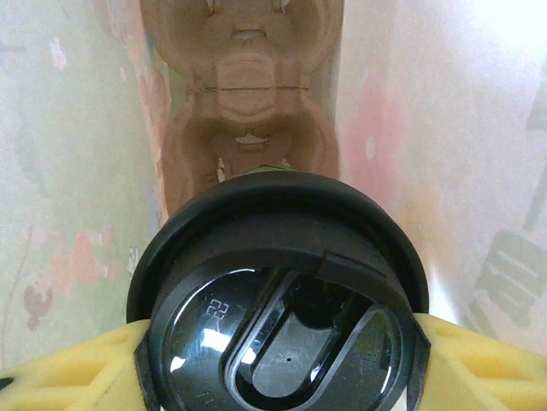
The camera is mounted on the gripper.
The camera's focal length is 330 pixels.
### Point x=362, y=210 is how far from the camera (centimetres)? Roughly is fine. Leave out the unit.
9

### What distance separates the lidded cup @ x=282, y=292 from the camera (centimetres)? Roughly is fine. Leave out the unit.
8

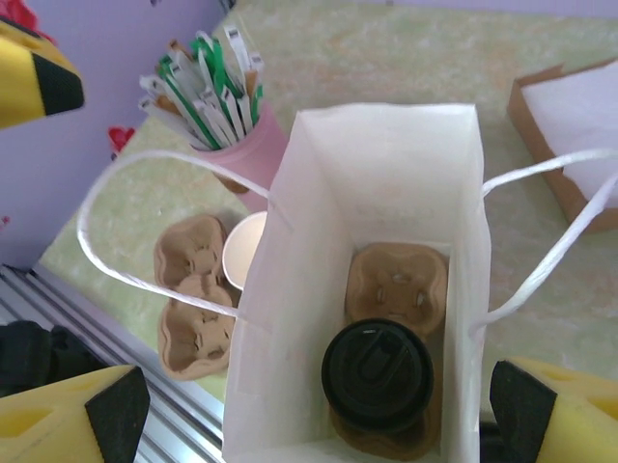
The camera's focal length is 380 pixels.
### The pulp cup carrier @ x=398, y=280 is how far from the camera (centimetres)? Roughly is fine. Leave out the unit.
44

### What distance separates point x=528, y=150 from the camera (centimetres)? Roughly is fine. Leave out the unit.
48

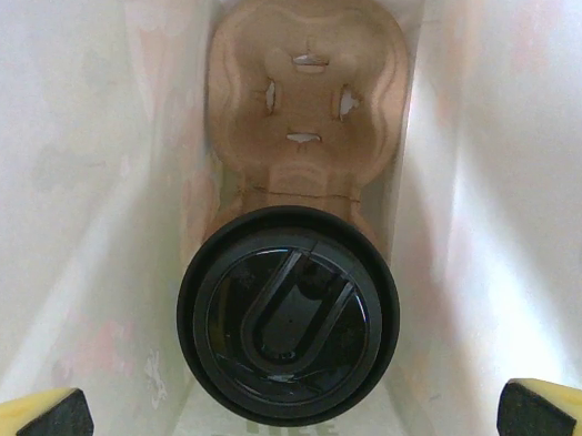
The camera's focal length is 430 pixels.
### The pulp carrier @ x=305, y=101 is how far from the camera (centimetres)? Roughly is fine. Leave out the unit.
27

### What distance separates point x=301, y=406 from the camera (centimetres)? Roughly is fine. Leave out the unit.
16

